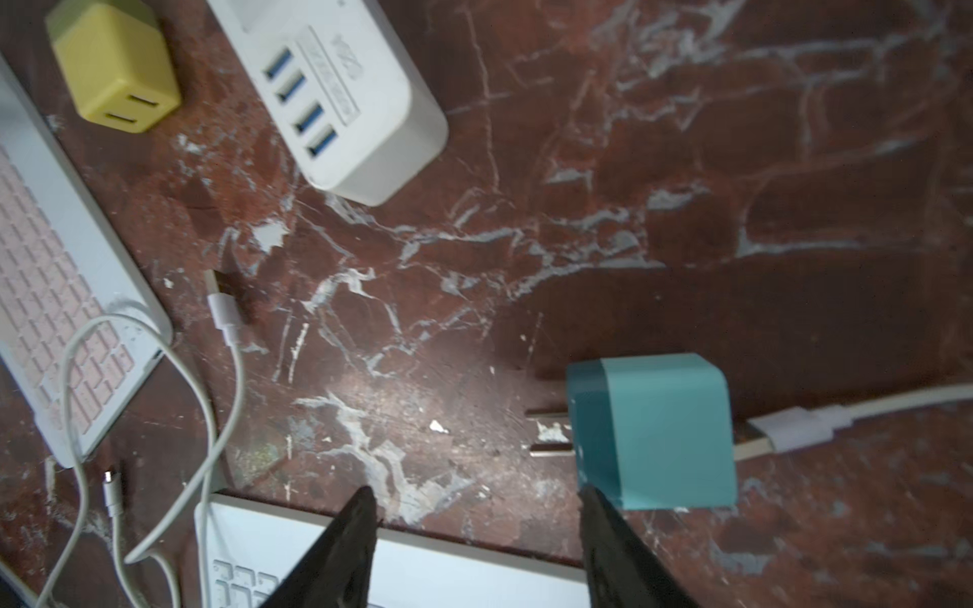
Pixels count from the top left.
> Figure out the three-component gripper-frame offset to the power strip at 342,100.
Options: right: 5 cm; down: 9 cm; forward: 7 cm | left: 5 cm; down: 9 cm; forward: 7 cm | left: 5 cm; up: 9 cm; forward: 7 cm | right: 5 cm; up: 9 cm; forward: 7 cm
left: 5 cm; up: 9 cm; forward: 7 cm
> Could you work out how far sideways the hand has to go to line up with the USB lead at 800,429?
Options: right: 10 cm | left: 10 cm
right: 10 cm
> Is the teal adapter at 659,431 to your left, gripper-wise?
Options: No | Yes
No
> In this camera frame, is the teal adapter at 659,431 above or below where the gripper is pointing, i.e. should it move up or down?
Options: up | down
up
